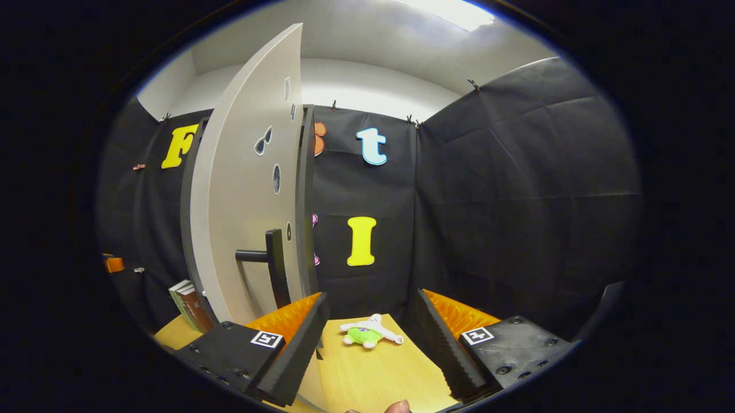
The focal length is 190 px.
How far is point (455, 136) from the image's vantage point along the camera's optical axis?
79.8 cm

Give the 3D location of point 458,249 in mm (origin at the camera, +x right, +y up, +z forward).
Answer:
(428, -207, 782)

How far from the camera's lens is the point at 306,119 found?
0.412 meters

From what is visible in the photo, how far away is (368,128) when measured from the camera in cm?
103.0

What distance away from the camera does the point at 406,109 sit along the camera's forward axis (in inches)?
47.69

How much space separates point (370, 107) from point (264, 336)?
1327 mm

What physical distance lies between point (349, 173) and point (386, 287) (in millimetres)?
789

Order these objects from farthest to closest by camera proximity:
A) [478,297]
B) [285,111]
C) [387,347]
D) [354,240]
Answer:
[354,240] > [478,297] > [387,347] > [285,111]

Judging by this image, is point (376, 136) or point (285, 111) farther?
point (376, 136)

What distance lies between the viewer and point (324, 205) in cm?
91.4

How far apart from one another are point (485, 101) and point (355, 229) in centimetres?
98.5

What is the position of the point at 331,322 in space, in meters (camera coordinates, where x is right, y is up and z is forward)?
(-0.170, -0.578, 0.689)

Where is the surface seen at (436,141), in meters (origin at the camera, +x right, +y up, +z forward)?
(0.398, 0.463, 0.960)

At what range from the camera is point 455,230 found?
2.676 feet

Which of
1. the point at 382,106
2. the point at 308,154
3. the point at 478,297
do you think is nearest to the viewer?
the point at 308,154

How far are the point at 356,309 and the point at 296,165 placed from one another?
964 mm

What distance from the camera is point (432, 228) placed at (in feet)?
3.227

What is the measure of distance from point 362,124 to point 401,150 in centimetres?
31.1

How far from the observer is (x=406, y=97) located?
1.283 meters

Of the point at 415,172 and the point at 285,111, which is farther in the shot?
the point at 415,172

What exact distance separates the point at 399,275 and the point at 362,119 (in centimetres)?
111.9

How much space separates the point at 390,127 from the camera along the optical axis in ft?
3.576

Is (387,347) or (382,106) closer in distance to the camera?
(387,347)
